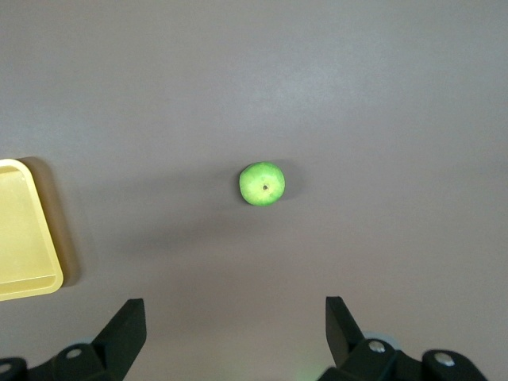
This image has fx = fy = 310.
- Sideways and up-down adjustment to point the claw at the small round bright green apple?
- For a straight-on approach to the small round bright green apple, shift the end effector 2 cm to the right and 4 cm up.
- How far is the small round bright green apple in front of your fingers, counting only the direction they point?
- Ignoring sideways offset, the small round bright green apple is ahead of the fingertips along the tool axis by 35 cm.
